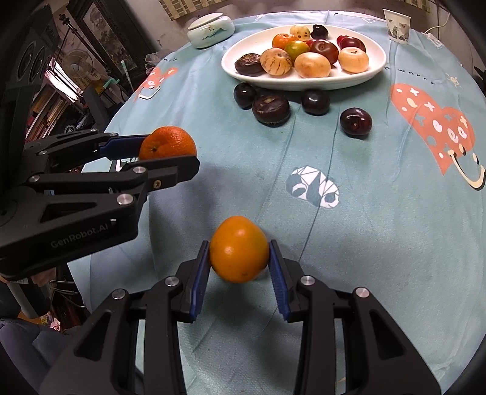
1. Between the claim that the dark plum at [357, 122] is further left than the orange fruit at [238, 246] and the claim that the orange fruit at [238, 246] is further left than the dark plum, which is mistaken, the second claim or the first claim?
The first claim.
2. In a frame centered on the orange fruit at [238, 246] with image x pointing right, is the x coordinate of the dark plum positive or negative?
Positive.
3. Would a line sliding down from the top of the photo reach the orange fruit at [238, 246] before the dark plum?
No.
